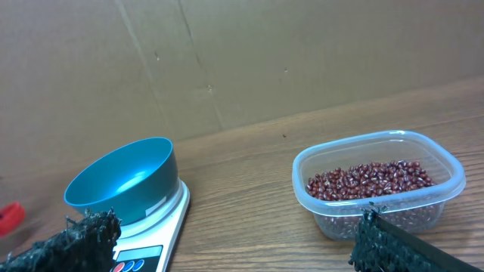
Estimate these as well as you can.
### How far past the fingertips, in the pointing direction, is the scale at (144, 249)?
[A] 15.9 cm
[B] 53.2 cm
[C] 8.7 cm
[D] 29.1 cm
A

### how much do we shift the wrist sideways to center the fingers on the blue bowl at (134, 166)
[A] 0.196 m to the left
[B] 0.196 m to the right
A

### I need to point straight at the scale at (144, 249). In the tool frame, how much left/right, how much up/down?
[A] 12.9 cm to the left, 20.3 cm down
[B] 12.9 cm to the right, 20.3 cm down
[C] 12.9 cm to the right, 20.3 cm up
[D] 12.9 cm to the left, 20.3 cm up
A

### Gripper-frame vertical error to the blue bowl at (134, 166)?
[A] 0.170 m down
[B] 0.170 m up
A

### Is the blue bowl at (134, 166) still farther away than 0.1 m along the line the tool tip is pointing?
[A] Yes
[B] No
A

